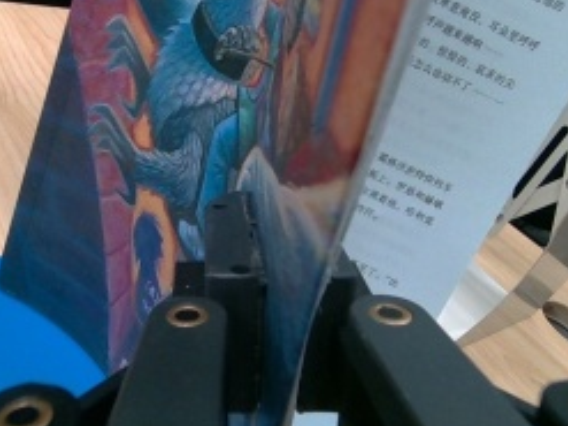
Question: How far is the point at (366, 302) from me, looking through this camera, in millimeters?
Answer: Around 77 mm

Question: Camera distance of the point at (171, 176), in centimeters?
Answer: Around 13.7 cm

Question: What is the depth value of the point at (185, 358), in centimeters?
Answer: Around 6.0 cm

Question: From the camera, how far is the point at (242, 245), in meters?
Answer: Around 0.087 m

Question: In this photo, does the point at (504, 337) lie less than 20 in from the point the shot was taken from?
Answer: Yep

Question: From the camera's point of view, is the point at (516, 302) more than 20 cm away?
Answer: Yep

